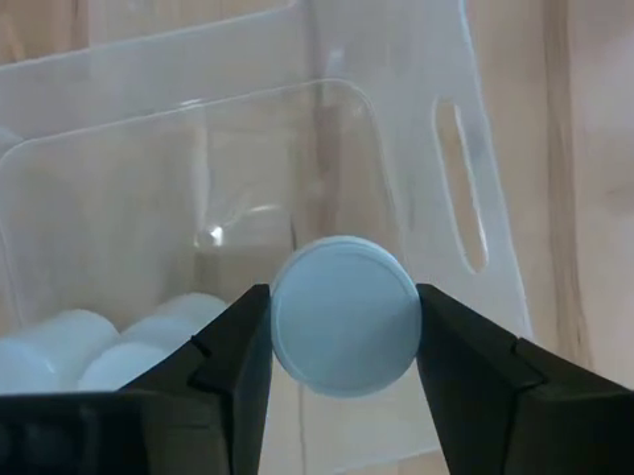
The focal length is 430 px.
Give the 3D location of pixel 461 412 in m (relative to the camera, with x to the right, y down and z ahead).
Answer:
(0.027, 0.033, 0.080)

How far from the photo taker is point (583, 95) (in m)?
0.204

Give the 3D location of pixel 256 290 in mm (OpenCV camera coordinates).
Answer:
(-14, 12, 100)

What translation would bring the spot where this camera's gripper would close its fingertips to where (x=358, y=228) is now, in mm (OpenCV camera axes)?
(10, -23, 89)

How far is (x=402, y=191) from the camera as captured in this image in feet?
0.655

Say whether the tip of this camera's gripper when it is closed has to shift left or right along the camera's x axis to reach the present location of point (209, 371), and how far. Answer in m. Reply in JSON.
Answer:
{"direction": "left", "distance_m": 0.025}

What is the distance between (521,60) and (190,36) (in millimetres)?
154

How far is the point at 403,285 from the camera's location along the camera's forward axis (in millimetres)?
98

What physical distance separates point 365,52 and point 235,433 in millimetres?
180

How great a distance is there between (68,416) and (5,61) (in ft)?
0.721

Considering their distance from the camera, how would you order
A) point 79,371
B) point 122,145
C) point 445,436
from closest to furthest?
point 445,436 → point 79,371 → point 122,145

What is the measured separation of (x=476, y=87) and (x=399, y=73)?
37 mm

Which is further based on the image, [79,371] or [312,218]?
[312,218]

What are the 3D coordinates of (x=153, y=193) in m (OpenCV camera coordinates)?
(-0.074, -0.020, 0.194)

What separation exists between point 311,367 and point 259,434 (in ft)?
0.061

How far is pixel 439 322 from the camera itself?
0.087 m

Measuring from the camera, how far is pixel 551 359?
0.225 feet

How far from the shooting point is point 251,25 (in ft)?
0.641

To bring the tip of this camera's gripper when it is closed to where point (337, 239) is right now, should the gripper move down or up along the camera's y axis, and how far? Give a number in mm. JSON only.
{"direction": "up", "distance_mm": 18}

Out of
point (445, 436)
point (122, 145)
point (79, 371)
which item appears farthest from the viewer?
point (122, 145)

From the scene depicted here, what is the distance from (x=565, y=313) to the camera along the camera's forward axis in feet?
0.669

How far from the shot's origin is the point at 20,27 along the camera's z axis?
19.0cm

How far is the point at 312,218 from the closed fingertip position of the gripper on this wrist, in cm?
9.3

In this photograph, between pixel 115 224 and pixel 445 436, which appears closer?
pixel 445 436

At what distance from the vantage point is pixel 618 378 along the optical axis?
0.205 meters

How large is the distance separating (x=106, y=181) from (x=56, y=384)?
0.094 m

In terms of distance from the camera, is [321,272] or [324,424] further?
[324,424]
